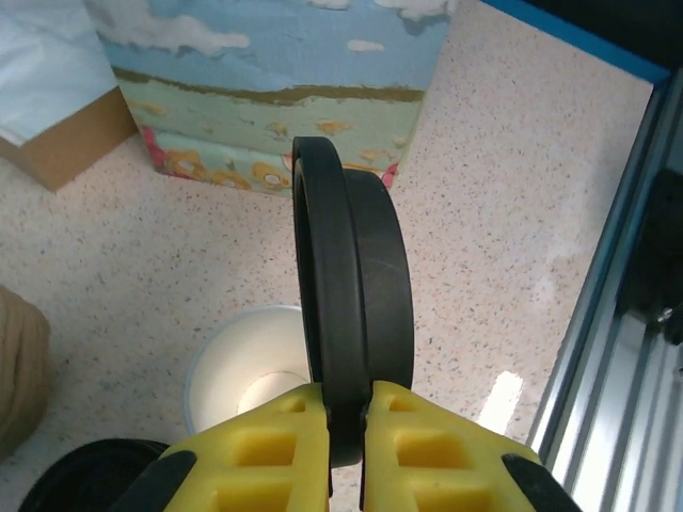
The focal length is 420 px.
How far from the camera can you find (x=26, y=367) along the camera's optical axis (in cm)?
22.9

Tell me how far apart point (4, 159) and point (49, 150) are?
73 millimetres

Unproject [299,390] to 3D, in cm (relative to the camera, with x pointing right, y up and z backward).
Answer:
(-0.9, -2.8, -8.5)

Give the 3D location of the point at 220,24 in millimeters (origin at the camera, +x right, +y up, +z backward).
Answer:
(-65, 125, -221)

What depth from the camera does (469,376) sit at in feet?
1.079

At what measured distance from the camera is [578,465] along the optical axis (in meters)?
0.309

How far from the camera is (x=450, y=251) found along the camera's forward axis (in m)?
0.381

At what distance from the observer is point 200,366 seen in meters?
0.205

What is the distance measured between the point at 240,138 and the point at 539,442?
32.4cm

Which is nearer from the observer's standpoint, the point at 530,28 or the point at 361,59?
the point at 361,59

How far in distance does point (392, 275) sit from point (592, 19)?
68.2 cm

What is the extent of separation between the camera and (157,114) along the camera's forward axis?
12.08 inches

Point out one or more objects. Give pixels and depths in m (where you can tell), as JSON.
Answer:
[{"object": "lid", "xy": [353, 320], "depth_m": 0.076}, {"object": "cup", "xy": [252, 368]}]

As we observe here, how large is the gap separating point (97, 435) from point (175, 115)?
0.230 metres

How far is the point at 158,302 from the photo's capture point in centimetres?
32.5

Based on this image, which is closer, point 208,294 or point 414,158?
point 208,294

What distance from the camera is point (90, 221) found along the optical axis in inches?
13.74

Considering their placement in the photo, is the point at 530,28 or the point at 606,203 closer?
the point at 606,203
